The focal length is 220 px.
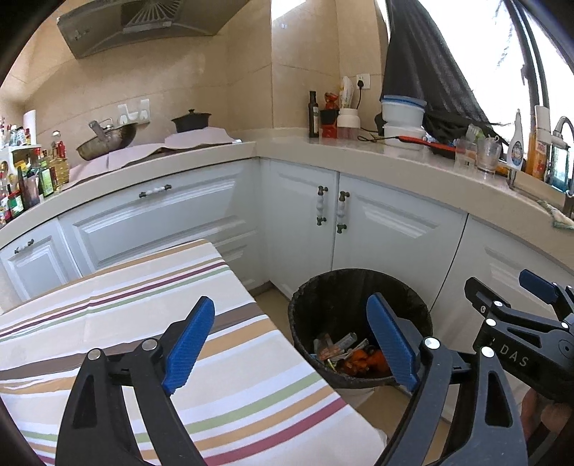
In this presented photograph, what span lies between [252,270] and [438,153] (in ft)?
3.14

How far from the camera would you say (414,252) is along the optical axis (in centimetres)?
44.3

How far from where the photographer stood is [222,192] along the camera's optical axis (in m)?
0.79

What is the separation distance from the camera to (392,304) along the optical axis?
1.449 ft

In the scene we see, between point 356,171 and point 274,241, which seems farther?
point 274,241

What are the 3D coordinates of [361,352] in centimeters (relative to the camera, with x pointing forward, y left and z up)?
(44.7, -16.5, -26.0)

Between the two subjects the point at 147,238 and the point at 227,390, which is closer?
the point at 227,390

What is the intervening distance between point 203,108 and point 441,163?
4.069 feet

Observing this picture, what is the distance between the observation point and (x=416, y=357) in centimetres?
6.3

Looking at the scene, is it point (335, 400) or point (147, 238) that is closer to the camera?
point (335, 400)

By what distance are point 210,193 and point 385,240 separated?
0.61 meters

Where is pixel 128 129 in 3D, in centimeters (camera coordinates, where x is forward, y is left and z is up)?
(63.9, 66.7, 46.0)

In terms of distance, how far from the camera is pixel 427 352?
63 millimetres

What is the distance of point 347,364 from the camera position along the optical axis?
1.351 feet

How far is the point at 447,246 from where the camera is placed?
1.221 ft

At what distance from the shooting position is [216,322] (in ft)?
0.89

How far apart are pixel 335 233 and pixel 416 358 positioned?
1.938 ft

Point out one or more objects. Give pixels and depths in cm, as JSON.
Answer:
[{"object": "striped tablecloth", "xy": [118, 322], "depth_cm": 24.8}]
